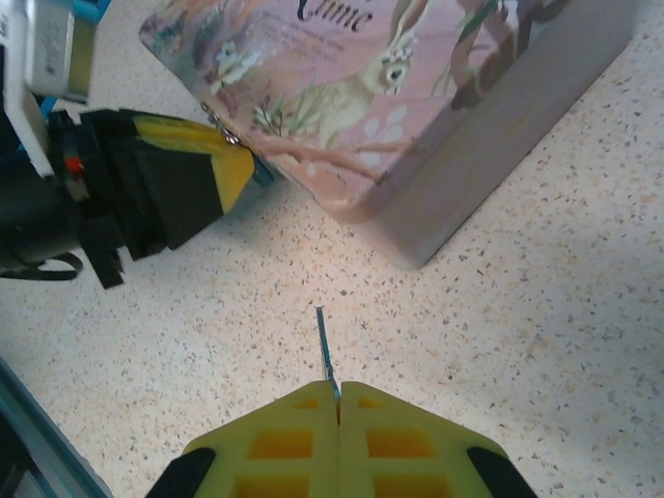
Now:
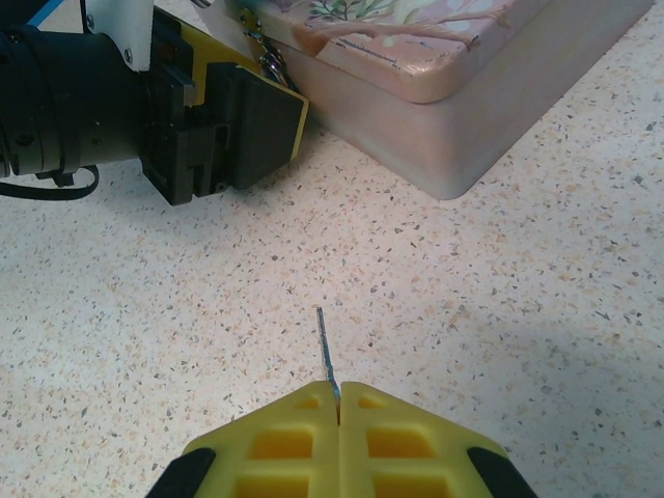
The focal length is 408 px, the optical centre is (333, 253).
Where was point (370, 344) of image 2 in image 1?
[450, 377]
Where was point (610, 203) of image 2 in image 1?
out of view
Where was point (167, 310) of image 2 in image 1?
[252, 349]
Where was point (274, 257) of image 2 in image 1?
[343, 292]
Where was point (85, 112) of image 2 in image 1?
moved
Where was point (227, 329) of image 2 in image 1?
[311, 366]
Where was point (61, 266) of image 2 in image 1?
[148, 309]
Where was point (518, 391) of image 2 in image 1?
[606, 422]
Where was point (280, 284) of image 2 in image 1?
[353, 320]
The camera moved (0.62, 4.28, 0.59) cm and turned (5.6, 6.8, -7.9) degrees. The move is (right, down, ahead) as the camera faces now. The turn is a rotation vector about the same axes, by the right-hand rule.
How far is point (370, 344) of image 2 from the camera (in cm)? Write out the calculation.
Match in image 1: (450, 377)
Lens distortion: small
Without the rotation = (450, 377) rotated by (-5.6, -6.8, 7.9) degrees = (382, 430)
Shift in y = 430 − 344 = 86 px
Pixels from centre = 430 − 253 = 177 px
Depth = (focal length × move down − pixels from centre × move ahead) ÷ shift = (408 × 4.28 − 177 × 0.59) ÷ 86 = (1746.24 − 104.43) ÷ 86 = 1641.81 ÷ 86 = 19.1 cm
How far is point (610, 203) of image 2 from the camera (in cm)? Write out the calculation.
Match in image 1: out of view, so can't triangulate
Depth ≈ 18.2 cm
